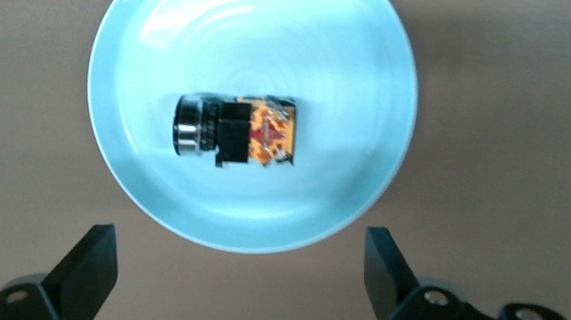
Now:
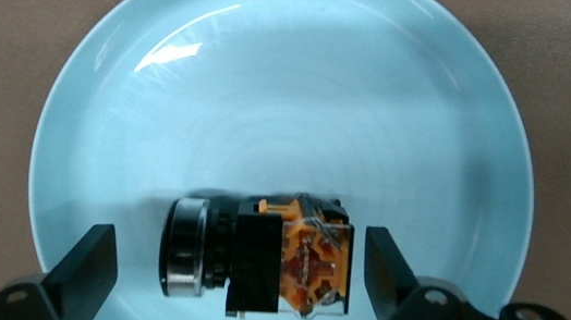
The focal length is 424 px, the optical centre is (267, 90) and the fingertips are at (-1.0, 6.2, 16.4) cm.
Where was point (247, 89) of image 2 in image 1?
[234, 26]
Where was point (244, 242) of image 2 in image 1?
[227, 118]
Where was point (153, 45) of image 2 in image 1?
out of view
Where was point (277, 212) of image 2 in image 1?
[249, 102]
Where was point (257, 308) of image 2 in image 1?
[235, 159]
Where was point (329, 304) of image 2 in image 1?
[281, 159]
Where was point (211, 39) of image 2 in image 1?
out of view
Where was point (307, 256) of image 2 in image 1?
[267, 128]
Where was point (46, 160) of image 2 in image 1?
[99, 71]
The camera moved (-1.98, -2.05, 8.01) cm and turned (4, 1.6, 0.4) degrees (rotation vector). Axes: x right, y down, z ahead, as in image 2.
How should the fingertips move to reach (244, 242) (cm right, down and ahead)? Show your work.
Same point in image 1: (227, 118)
Lens distortion: small
With the camera's turn undone = (227, 118) rotated by (-4, -1.6, -0.4) degrees = (215, 148)
Shift in y = 148 - 242 = -94 px
Pixels from centre = 148 - 90 = 58 px
Depth = (focal length * move down - pixels from centre * move ahead) / shift = (424 * (-2.05) - 58 * 8.01) / (-94) = (-869.2 - 464.58) / (-94) = -1333.78 / (-94) = 14.2 cm
Right of the camera = (x - centre x) * depth / focal length = (244 - 267) * 14.2 / 424 = -0.8 cm
Down from the camera = (y - centre y) * depth / focal length = (242 - 90) * 14.2 / 424 = 5.1 cm
From the fingertips = (right, down, depth) - fingertips = (-0.8, 5.1, 14.2) - (-1.0, 6.2, 16.4) = (0.2, -1.1, -2.2) cm
Would the fingertips close on that exact spot? maybe
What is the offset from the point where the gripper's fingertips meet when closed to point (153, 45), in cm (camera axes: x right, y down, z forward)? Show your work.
Same point in image 1: out of view, so can't triangulate
Depth by eye ≈ 16.1 cm
Right of the camera = (x - centre x) * depth / focal length = (153 - 267) * 16.1 / 424 = -4.3 cm
Down from the camera = (y - centre y) * depth / focal length = (45 - 90) * 16.1 / 424 = -1.7 cm
From the fingertips = (right, down, depth) - fingertips = (-4.3, -1.7, 16.1) - (-1.0, 6.2, 16.4) = (-3.3, -7.9, -0.3) cm
Would the fingertips close on that exact spot? no
